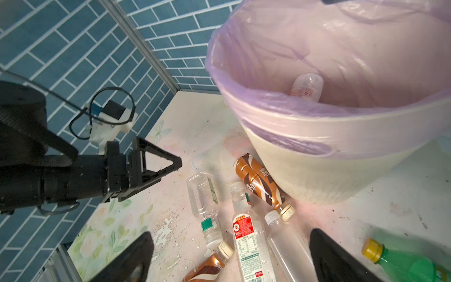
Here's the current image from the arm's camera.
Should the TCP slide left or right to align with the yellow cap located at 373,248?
Right.
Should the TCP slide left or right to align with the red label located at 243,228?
Right.
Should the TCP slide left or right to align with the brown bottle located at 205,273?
Left.
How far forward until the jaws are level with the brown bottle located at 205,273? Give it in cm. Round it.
12 cm.
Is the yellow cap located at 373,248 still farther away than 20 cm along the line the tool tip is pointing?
No.
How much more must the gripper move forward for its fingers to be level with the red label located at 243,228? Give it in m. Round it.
0.16 m.
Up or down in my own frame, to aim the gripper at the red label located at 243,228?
Down.
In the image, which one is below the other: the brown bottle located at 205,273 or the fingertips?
The brown bottle located at 205,273.
